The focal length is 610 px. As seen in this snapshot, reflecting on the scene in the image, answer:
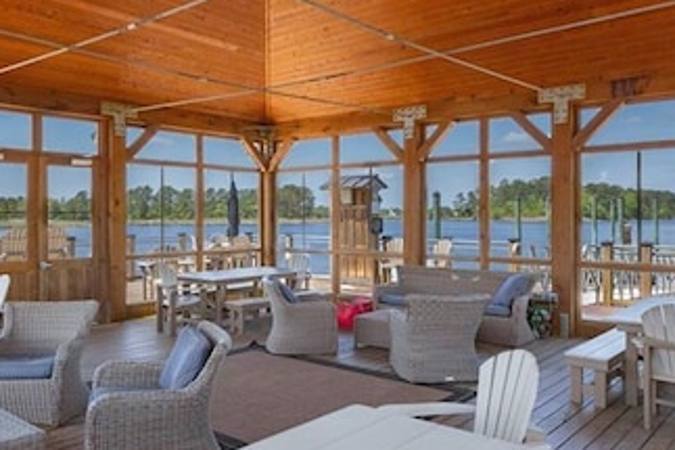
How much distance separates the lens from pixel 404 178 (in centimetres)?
994

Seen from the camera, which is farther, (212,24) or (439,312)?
(212,24)

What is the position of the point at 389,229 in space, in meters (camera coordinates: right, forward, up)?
(0.91, 10.74, -0.05)

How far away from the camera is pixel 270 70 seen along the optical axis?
928cm

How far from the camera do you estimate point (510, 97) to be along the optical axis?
8.74m

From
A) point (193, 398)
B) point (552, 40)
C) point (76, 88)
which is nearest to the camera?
point (193, 398)

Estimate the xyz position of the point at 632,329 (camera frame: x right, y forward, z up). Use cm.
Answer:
(245, 518, -86)

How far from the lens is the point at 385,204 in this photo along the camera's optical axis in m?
10.8

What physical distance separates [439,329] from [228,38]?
191 inches

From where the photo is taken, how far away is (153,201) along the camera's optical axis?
1006cm

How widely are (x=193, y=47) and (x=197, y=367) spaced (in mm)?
5680

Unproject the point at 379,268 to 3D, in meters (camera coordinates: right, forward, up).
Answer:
(0.72, 10.71, -0.75)

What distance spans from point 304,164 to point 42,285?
196 inches

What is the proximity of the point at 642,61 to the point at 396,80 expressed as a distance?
3232mm

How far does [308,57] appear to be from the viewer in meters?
8.66

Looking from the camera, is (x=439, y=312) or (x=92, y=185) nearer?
(x=439, y=312)

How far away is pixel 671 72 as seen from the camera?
7412 millimetres

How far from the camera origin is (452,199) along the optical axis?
9.80 metres

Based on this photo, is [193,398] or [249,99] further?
[249,99]

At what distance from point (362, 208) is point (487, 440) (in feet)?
28.8

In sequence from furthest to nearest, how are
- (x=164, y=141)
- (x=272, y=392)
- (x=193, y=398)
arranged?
(x=164, y=141)
(x=272, y=392)
(x=193, y=398)

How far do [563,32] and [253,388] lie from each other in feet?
17.0

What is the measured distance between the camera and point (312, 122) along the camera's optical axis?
36.2 ft
